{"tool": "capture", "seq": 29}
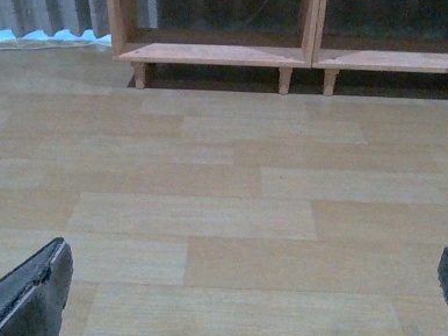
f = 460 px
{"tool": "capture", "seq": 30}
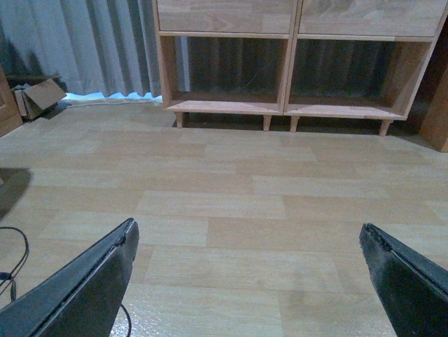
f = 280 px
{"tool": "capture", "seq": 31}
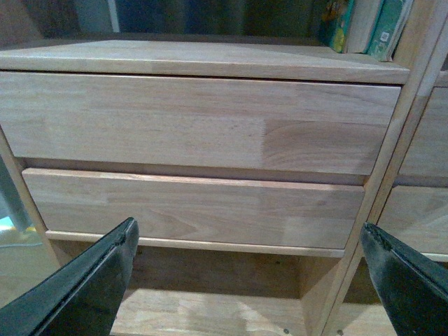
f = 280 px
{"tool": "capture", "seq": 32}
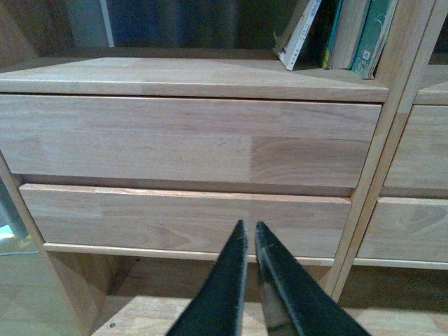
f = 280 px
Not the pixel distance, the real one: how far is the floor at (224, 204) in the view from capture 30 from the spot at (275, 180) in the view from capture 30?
24.2cm

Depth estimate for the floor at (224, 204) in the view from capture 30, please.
94.2cm

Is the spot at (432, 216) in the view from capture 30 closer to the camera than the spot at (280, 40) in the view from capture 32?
no

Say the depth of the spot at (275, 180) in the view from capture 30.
106.4cm

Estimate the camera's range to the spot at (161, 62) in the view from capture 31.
35.1cm

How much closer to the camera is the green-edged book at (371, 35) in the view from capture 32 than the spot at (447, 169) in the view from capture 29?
72.4cm

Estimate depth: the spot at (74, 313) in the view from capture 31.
6.6cm

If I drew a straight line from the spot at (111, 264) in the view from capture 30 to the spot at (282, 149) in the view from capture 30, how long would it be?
124.6cm

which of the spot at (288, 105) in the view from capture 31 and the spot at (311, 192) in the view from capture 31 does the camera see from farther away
the spot at (311, 192) in the view from capture 31

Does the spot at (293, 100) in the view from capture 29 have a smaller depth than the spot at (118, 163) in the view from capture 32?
no

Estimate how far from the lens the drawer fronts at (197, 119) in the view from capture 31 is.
38.5cm

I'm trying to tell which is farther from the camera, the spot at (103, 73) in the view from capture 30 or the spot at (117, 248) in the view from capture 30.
the spot at (103, 73) in the view from capture 30

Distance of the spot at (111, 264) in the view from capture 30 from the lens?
8.1cm

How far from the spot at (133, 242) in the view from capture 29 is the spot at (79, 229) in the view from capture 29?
11.3cm

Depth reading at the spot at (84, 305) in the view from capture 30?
7.0cm

